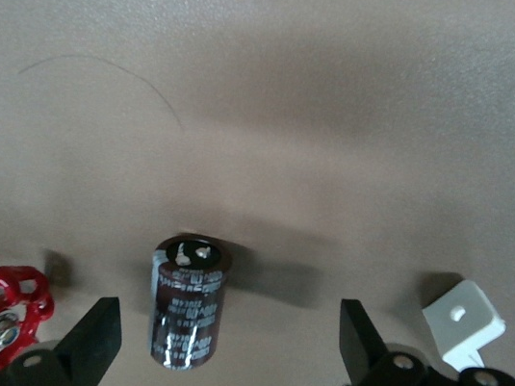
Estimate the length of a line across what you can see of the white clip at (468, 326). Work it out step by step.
Real size: about 2.5 cm
Edge pixels: (438, 348), (494, 308)
Size in the image = sqrt((494 - 438)^2 + (348 - 308)^2) = 69 px
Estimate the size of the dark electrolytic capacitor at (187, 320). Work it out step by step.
Real size: about 5.2 cm
Edge pixels: (185, 369), (193, 235)
Size in the image = sqrt((193 - 185)^2 + (369 - 235)^2) = 134 px
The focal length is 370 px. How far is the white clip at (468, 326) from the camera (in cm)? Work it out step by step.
Distance = focal length * real size / size in the image = 370 * 2.5 / 69 = 13.4 cm
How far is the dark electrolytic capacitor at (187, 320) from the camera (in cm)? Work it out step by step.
Distance = focal length * real size / size in the image = 370 * 5.2 / 134 = 14.4 cm
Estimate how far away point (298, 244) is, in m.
0.156
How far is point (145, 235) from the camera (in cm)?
16.0
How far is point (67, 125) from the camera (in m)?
0.146
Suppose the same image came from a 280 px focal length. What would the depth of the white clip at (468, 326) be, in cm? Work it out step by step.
Distance = focal length * real size / size in the image = 280 * 2.5 / 69 = 10.1 cm
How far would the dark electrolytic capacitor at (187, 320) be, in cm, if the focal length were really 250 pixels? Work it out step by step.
Distance = focal length * real size / size in the image = 250 * 5.2 / 134 = 9.7 cm
